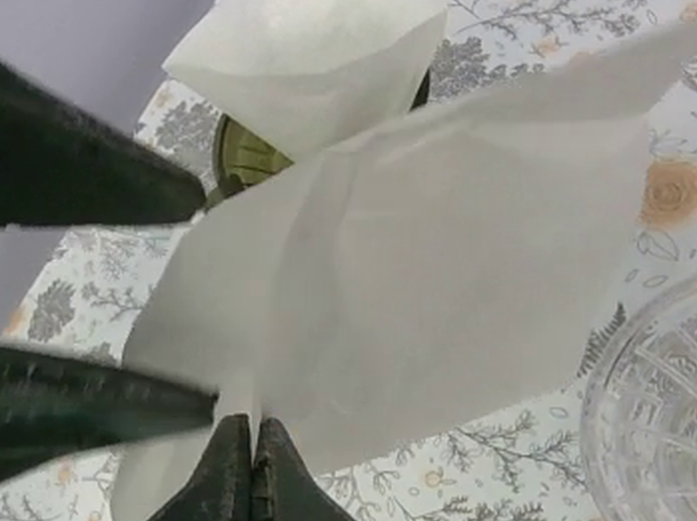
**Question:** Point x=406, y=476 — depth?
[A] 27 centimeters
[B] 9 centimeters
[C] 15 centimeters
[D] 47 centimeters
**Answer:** [D]

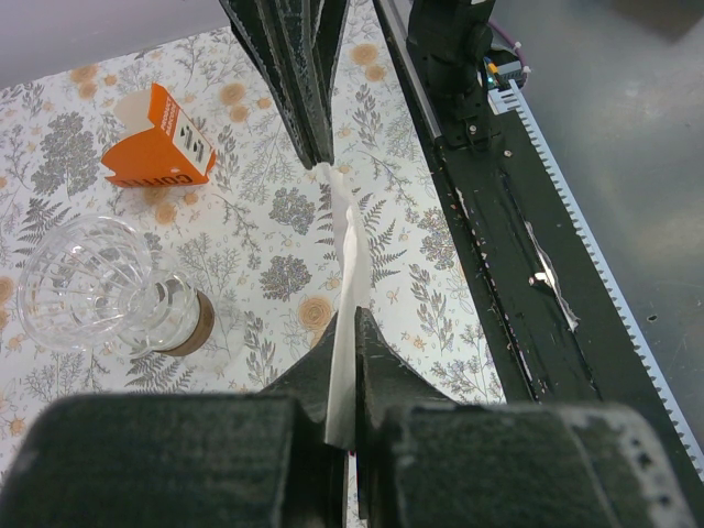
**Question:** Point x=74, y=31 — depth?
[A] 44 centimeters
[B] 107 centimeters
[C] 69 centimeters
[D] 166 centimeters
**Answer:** [C]

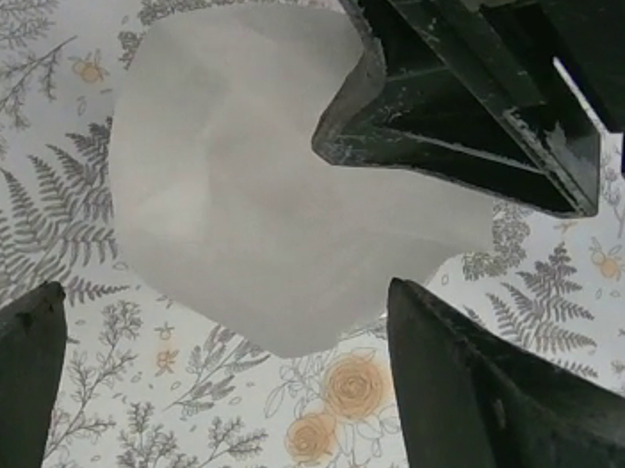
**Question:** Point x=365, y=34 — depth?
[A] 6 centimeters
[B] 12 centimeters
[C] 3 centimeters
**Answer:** [B]

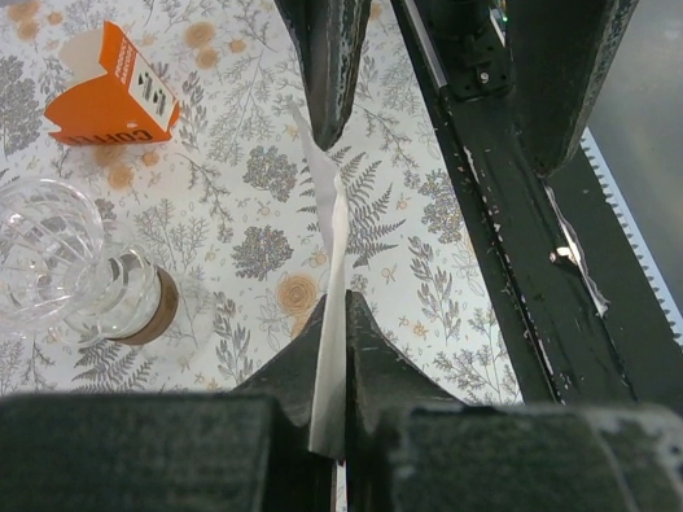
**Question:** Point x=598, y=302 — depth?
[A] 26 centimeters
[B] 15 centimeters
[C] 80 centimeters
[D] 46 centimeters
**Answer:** [D]

